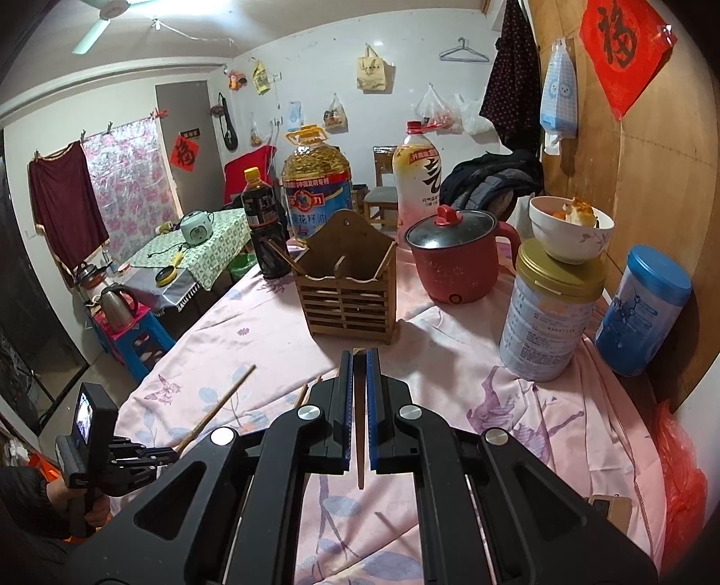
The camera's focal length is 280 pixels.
Query: What is the depth value of the spot at pixel (556, 323)? Round it.
Result: 28 cm
Query: Ranking the wooden holder at (348, 297) and the spot at pixel (398, 54) by distance from the camera, which comes out farther?
Result: the spot at pixel (398, 54)
Query: Pick the farther one: the spot at pixel (193, 150) or the spot at pixel (328, 468).
Result: the spot at pixel (193, 150)
Query: Compare the depth of the spot at pixel (547, 240) and the spot at pixel (354, 172). Which is farther?
Result: the spot at pixel (354, 172)
Query: Estimate depth: the spot at pixel (381, 137). Round it.
Result: 231 cm
Query: Length of the straight line joining the spot at pixel (354, 172) and the wooden holder at (348, 297)? Round it.
Result: 246 cm
Query: how far apart the spot at pixel (328, 468) and the spot at pixel (398, 54)
Round it.
Result: 273 cm
